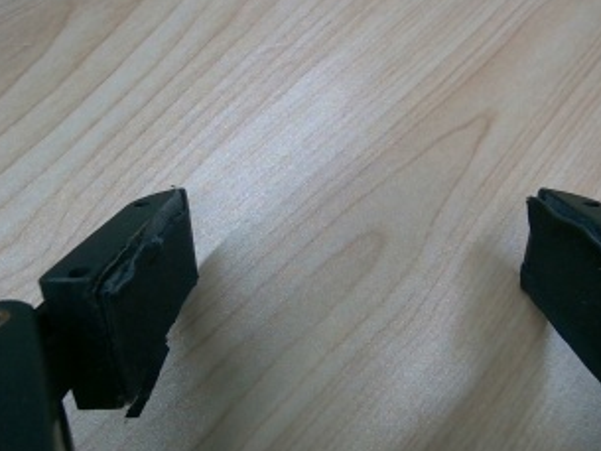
Of the spot at <517, 396> and the spot at <247, 166>, the shallower in depth is the spot at <517, 396>.
From where the picture was taken, the spot at <542, 109> is about 11.7cm away.
Looking through the camera, the spot at <515, 430> is about 8.4cm away.
The estimated distance from the spot at <247, 166> to the spot at <172, 28> is 5.8cm.
The z-distance from the camera to the spot at <60, 162> is 11.8cm.
The depth of the spot at <355, 48> is 13.0cm.
The spot at <515, 430> and the spot at <355, 48> are 11.0cm apart.
